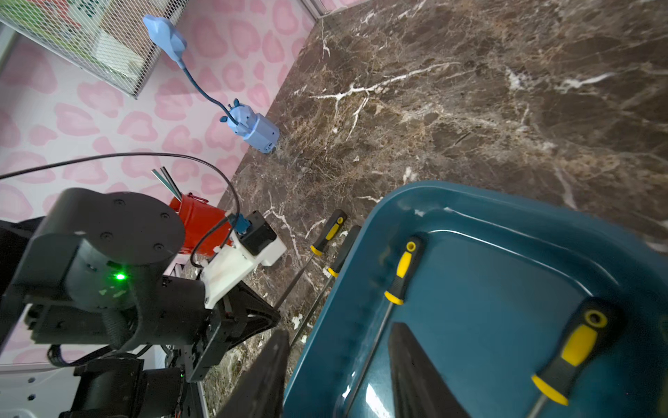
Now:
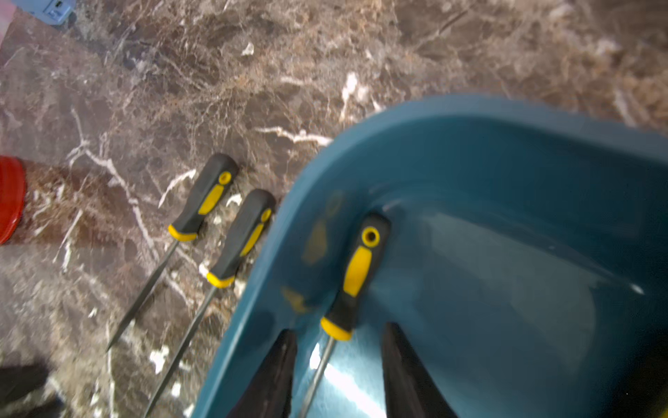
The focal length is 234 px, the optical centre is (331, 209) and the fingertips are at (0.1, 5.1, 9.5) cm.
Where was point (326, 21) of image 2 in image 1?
[396, 142]
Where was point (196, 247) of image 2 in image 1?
[322, 259]
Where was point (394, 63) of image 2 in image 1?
[430, 161]
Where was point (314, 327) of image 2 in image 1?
[380, 297]
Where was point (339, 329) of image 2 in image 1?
[395, 297]
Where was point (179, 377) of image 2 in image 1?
[306, 332]
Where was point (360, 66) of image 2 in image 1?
[412, 163]
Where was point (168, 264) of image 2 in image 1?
[306, 268]
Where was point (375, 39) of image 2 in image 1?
[421, 149]
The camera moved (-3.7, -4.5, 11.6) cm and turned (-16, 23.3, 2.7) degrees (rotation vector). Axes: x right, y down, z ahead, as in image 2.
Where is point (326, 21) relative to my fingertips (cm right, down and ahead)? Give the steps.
Same point in image 1: (396, 142)
Lens distortion: small
With the camera's turn undone = (396, 142) rotated by (16, -23.3, -2.7) degrees = (295, 64)
Shift in y = 64 - 21 = 43 px
Pixels from centre = 64 - 209 = -145 px
Depth = (focal length * move down - pixels from centre * move ahead) / shift = (234 * (-4.5) - (-145) * 11.6) / 43 = (-1053 - (-1682)) / 43 = 629 / 43 = 14.6 cm
Right of the camera ≈ -0.3 cm
Down from the camera ≈ -11.0 cm
Offset = (right, down, depth) - fingertips = (-0.3, -11.0, 14.6) - (0.1, 5.1, 9.5) = (-0.4, -16.1, 5.1) cm
Between the fingers? no
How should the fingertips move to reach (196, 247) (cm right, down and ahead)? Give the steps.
Same point in image 1: (322, 259)
Lens distortion: small, but non-square pixels can throw off triangulation
Estimated depth ≈ 16.7 cm
Right of the camera ≈ -9.7 cm
Down from the camera ≈ 2.5 cm
Offset = (right, down, depth) - fingertips = (-9.7, 2.5, 16.7) - (0.1, 5.1, 9.5) = (-9.8, -2.6, 7.2) cm
Between the fingers? no
